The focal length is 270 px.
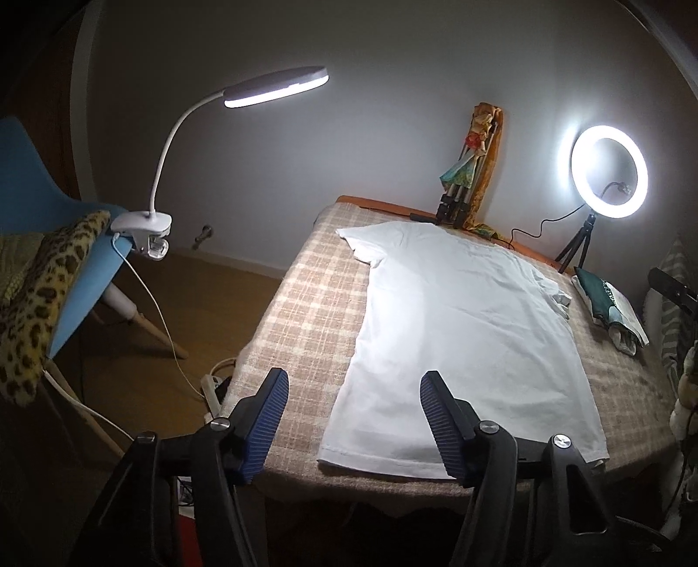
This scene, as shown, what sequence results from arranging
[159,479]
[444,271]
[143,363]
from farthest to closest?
1. [143,363]
2. [444,271]
3. [159,479]

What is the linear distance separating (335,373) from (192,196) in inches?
31.96

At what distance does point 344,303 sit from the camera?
1.221 ft

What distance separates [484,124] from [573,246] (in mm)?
430

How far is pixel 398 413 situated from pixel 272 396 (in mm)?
200

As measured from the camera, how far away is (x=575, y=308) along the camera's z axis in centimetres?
47.7

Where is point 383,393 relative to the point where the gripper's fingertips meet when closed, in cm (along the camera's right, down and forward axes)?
(3.4, 6.4, 14.4)

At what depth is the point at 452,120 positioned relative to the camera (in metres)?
0.494

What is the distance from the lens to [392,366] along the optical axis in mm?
303

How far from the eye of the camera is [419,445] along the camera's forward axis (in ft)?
0.765

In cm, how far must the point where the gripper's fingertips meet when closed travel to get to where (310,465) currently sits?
15.0

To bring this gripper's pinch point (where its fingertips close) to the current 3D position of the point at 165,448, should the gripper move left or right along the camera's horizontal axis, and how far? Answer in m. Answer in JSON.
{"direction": "left", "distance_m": 0.059}

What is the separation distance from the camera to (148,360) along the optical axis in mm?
589

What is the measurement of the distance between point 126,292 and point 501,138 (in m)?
1.272

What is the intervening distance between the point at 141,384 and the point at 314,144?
79.0 cm

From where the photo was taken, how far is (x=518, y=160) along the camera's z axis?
515 millimetres

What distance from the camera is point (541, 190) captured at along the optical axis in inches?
21.42

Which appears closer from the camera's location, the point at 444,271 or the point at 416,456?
the point at 416,456

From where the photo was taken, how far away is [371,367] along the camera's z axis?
0.976 feet

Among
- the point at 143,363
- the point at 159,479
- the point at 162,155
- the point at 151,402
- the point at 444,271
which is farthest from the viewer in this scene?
the point at 143,363

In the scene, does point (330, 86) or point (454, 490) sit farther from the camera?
point (330, 86)

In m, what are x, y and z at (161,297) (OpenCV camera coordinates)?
(-0.652, -0.013, 0.750)

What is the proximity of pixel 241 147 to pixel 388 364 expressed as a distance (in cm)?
69.2

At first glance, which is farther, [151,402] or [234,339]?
[234,339]

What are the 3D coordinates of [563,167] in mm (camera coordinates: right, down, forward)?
(568, -359, 479)

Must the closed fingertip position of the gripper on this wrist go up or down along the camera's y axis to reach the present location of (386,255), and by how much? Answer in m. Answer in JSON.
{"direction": "up", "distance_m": 0.115}

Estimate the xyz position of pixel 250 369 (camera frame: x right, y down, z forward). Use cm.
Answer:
(-11.3, 7.6, 27.7)
